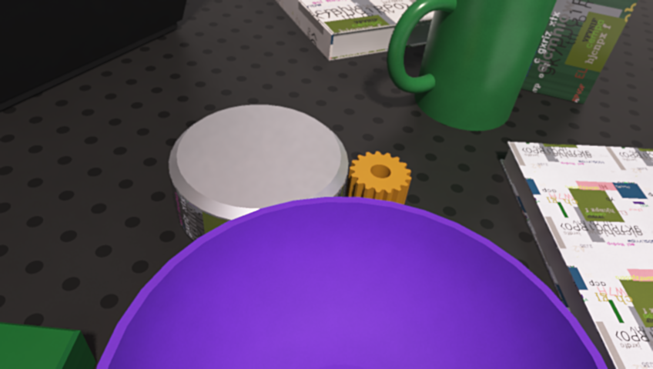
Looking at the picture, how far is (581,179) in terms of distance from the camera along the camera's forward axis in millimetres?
271

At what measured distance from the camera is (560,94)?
357mm

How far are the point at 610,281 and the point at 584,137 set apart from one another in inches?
5.40

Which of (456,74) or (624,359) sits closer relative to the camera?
(624,359)

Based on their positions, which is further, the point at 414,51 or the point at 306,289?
the point at 414,51

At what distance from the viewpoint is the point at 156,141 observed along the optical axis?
0.287 metres

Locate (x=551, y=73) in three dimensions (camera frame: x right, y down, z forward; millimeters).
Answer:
(160, -79, 350)

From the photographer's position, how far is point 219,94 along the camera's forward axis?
1.075 ft

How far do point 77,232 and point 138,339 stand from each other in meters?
0.105

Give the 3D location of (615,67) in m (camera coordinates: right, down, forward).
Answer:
(0.237, -0.096, 0.404)

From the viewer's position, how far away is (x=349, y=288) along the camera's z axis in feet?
0.666

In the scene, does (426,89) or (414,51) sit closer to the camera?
(426,89)

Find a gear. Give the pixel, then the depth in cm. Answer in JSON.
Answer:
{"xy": [376, 186], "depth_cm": 24.7}

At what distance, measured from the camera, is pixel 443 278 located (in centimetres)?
19.5

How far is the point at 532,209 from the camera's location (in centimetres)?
26.2

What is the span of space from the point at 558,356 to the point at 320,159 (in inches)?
4.98

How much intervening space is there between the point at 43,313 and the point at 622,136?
35.1 centimetres

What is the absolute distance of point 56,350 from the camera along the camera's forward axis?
165 mm
